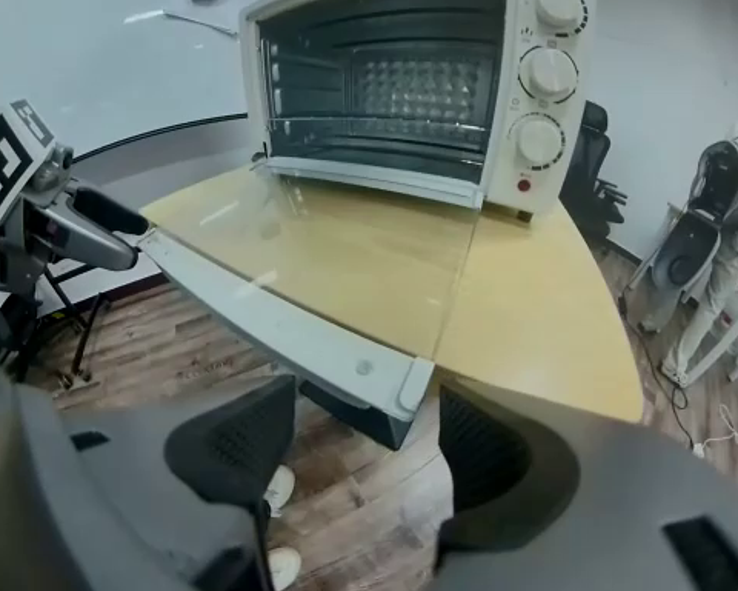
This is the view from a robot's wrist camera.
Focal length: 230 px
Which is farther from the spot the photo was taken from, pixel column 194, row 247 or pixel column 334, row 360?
pixel column 194, row 247
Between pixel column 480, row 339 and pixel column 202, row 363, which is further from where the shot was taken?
pixel column 202, row 363
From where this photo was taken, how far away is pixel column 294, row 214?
0.231m
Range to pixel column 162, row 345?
0.865m
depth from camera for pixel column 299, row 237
0.198m
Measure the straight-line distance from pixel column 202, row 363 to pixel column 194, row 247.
0.899m
